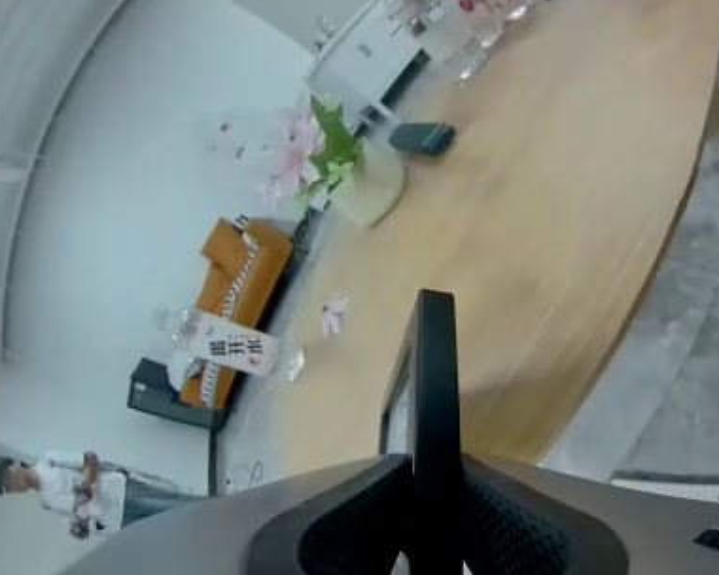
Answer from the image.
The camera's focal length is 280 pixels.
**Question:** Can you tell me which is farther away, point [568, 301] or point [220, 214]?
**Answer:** point [220, 214]

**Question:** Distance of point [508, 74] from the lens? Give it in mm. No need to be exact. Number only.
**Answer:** 300

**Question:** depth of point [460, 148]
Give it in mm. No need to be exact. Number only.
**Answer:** 311

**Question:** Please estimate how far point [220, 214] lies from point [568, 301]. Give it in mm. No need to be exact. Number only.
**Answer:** 2965

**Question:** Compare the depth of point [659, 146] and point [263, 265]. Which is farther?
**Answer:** point [263, 265]

